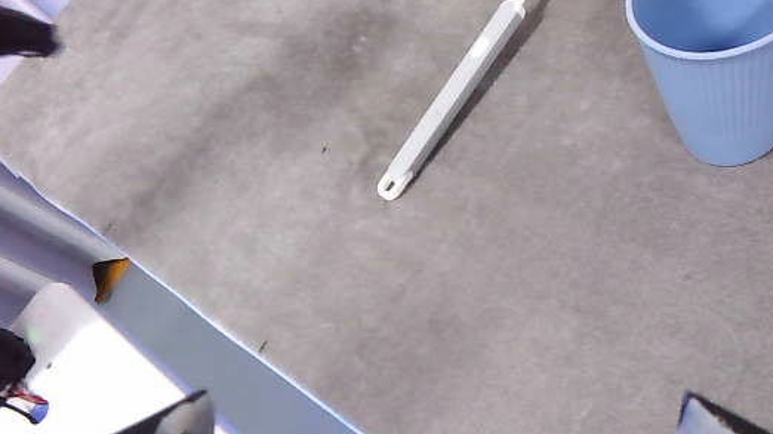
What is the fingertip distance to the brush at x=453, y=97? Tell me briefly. My estimate: 35.2 cm.
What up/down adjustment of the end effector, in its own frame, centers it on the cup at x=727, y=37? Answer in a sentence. I'd say 6.3 cm up.
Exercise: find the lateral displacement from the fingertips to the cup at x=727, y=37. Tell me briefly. Maybe 14.8 cm right.
